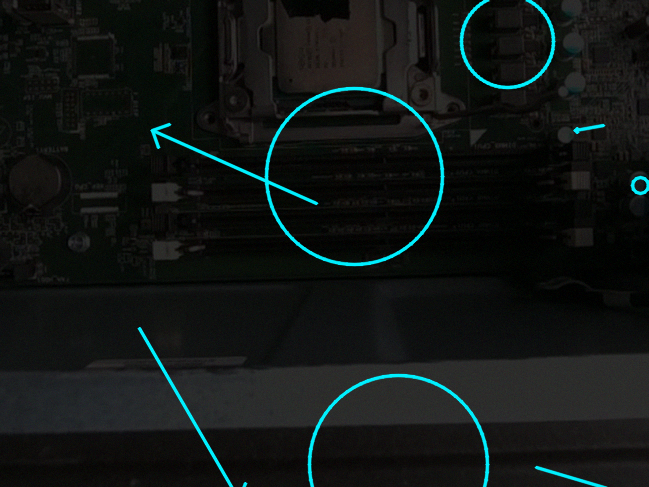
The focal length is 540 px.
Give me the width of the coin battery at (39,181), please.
25 mm
